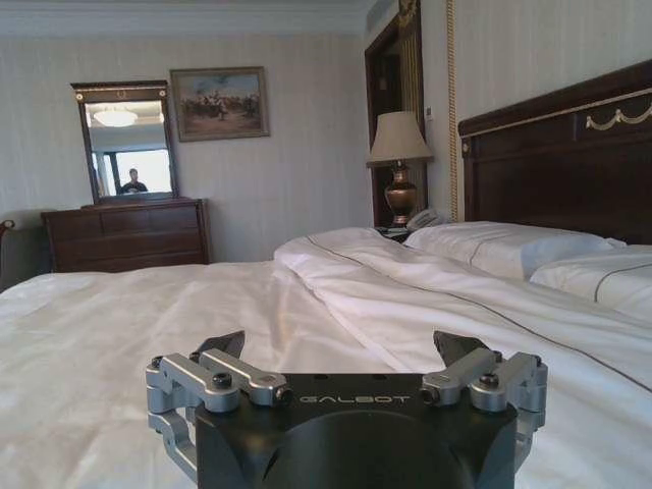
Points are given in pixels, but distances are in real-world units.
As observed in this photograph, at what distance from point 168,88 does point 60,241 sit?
154.2 cm

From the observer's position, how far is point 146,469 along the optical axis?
45.4 cm

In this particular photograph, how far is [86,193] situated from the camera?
339.2 centimetres

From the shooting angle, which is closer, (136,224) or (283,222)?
(136,224)

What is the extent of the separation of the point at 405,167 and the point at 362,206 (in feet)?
4.380

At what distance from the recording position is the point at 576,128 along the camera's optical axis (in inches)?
55.04

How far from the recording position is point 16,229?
2.714 meters

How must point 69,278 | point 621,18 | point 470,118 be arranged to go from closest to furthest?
1. point 621,18
2. point 69,278
3. point 470,118

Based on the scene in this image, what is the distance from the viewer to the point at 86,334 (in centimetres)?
89.4

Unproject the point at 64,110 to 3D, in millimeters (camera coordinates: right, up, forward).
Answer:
(-2125, 1139, 3284)

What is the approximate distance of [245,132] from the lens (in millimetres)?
3588

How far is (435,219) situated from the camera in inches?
88.59

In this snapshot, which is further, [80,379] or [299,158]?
[299,158]

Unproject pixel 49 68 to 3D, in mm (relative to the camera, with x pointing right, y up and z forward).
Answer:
(-2213, 1461, 3228)

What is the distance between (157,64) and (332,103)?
1.553 metres

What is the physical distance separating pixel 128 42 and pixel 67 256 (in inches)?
72.46

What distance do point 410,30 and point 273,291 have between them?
2337mm

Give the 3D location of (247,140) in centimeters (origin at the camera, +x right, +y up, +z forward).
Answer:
(-66.7, 97.2, 360.3)

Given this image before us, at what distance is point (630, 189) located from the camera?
1215 mm

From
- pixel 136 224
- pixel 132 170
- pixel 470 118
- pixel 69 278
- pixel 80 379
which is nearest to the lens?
pixel 80 379

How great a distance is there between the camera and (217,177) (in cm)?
359.6

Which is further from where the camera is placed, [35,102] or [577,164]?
[35,102]

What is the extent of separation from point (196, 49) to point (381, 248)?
3066 mm
